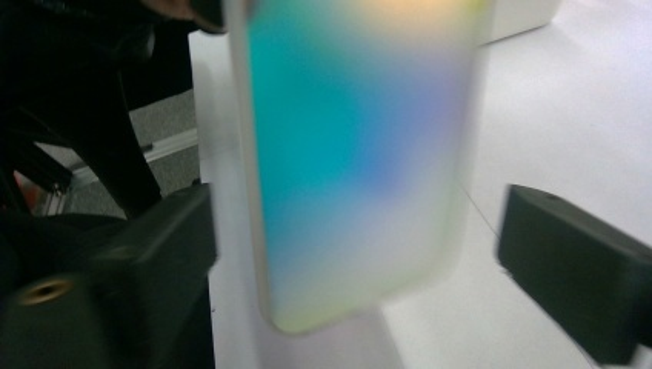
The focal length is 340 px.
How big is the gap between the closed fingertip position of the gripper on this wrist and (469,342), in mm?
138

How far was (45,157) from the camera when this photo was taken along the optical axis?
52.54 inches

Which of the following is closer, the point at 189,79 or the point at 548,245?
the point at 548,245

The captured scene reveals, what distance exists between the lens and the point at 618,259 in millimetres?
63

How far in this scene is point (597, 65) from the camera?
0.990 ft

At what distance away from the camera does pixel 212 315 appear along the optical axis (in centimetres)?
23.0

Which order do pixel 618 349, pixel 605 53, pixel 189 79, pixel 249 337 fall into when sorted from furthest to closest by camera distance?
pixel 189 79
pixel 605 53
pixel 249 337
pixel 618 349

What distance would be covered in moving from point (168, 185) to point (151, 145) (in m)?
0.269

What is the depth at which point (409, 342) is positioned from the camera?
19.8 cm

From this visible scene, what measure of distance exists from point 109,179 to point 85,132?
0.263 ft

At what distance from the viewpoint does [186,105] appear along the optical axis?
5.065ft

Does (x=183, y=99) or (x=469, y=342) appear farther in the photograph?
(x=183, y=99)

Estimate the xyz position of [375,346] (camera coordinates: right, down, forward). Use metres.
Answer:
(0.030, 0.098, 0.200)

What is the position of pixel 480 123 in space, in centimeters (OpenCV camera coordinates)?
(13.3, -5.2, 28.6)

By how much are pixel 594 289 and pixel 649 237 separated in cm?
20.4

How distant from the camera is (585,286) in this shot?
0.070 m

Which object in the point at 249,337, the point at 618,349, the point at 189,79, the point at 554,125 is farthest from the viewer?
the point at 189,79

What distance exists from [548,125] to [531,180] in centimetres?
6.1

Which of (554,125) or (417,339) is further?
(554,125)

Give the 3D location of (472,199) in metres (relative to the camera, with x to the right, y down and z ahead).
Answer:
(0.109, 0.011, 0.246)

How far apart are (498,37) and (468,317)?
0.923 feet

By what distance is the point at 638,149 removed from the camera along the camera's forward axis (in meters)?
0.245

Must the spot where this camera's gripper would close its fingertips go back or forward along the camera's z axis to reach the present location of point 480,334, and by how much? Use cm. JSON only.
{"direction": "forward", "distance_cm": 8.1}

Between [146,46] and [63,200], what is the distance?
1.430 m

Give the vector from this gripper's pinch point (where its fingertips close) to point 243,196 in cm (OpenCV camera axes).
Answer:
(-7.9, 0.4, 17.5)

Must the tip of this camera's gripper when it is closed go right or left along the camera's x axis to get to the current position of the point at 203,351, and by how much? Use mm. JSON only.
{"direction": "left", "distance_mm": 88}

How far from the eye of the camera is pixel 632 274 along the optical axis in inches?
2.41
